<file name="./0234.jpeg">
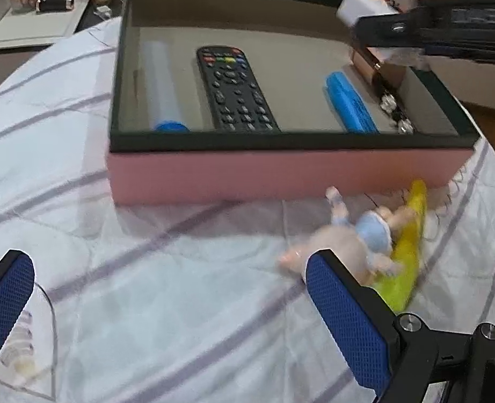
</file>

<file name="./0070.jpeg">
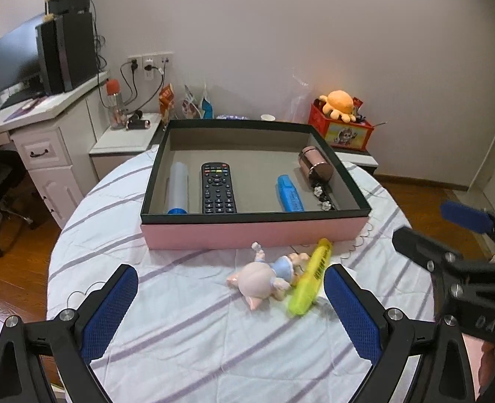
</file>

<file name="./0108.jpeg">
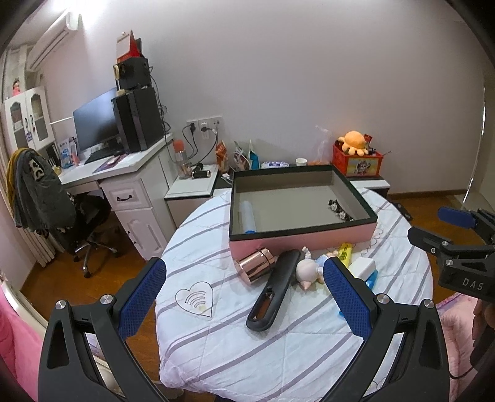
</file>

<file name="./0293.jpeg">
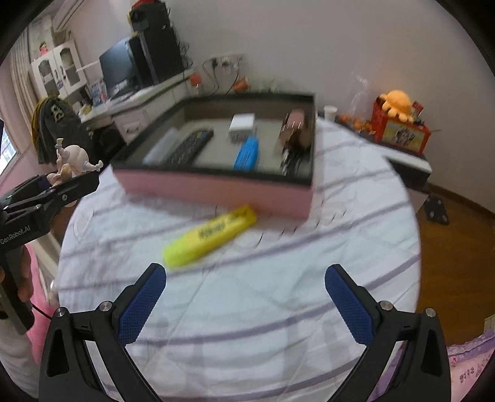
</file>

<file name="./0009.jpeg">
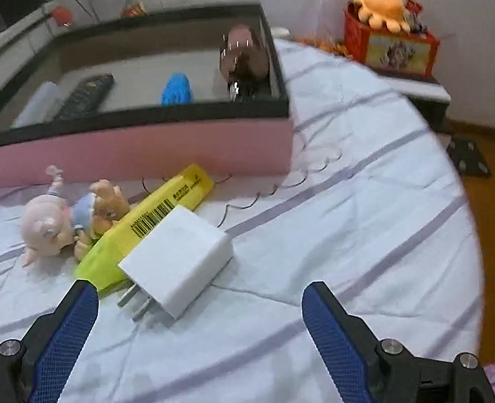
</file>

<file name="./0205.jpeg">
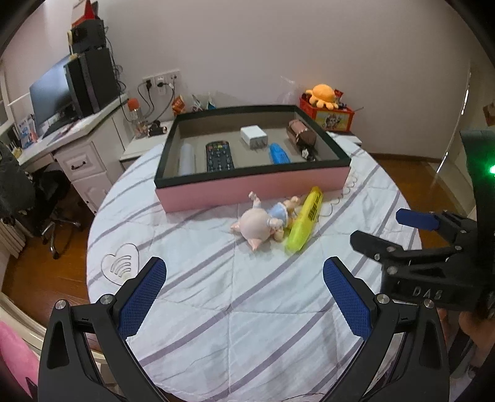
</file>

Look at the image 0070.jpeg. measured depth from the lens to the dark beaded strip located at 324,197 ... 333 millimetres.
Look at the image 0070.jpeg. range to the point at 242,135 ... 416 millimetres.
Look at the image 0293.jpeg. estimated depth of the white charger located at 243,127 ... 278 millimetres.
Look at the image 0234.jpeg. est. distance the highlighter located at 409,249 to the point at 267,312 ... 98 millimetres.
